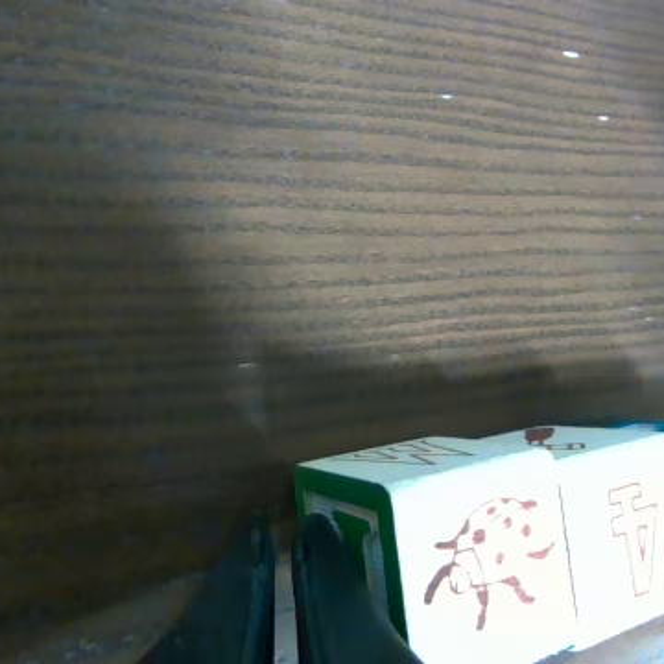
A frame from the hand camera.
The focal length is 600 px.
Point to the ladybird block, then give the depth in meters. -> (474, 552), 0.081 m
